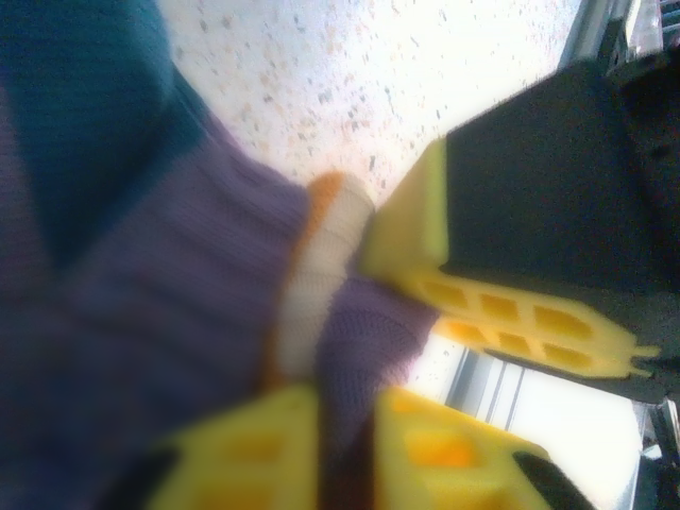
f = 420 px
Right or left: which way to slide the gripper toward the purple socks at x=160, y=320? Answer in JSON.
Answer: {"answer": "left"}
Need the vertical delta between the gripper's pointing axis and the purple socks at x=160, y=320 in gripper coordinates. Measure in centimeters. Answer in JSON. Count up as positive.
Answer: {"up_cm": 2.8}
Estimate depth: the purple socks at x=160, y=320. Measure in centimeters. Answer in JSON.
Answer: {"answer_cm": 7.5}
